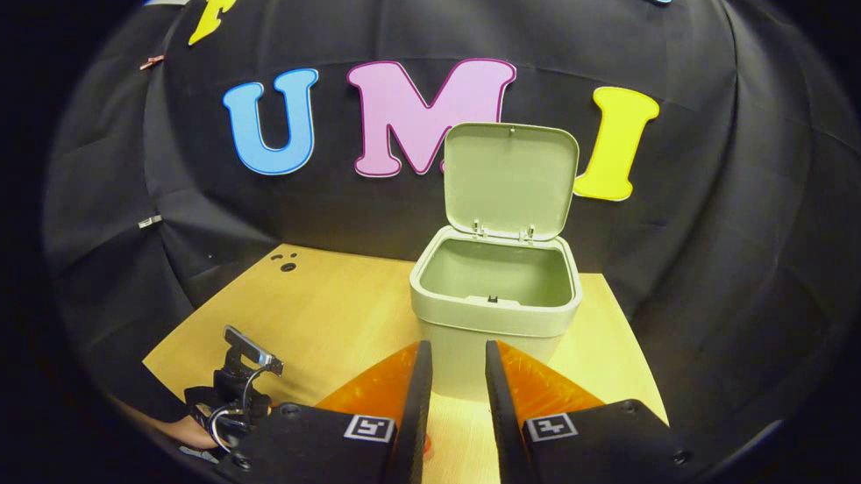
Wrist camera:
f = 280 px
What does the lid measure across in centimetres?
18.7
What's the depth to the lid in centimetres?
37.7
